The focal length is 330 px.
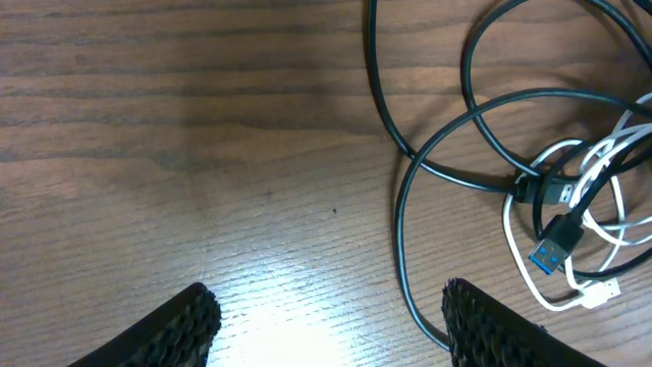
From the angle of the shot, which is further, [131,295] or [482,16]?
[482,16]

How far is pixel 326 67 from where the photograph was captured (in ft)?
0.542

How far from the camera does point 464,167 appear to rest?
0.608 ft

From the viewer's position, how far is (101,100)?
0.144 m

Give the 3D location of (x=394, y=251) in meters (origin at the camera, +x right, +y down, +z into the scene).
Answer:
(0.036, 0.036, 0.179)

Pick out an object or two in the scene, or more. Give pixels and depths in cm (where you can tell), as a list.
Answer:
- small white plug (605, 292): 21.2 cm
- blue tongue (541, 264): 17.6 cm
- thin black cord (398, 233)

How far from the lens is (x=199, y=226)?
6.16 inches

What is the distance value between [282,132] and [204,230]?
0.198 feet

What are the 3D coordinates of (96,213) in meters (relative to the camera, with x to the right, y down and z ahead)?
(-0.104, 0.013, 0.146)

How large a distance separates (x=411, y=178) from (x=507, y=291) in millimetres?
95

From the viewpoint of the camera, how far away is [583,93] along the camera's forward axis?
0.631ft

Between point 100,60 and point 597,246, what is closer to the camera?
point 100,60

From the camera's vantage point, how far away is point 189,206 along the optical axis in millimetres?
155

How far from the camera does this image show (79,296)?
0.482 ft

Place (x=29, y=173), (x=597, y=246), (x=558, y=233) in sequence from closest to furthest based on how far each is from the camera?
(x=29, y=173) < (x=558, y=233) < (x=597, y=246)

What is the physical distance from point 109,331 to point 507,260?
21.3cm

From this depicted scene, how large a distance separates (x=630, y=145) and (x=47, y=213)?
0.966 ft

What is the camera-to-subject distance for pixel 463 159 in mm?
185
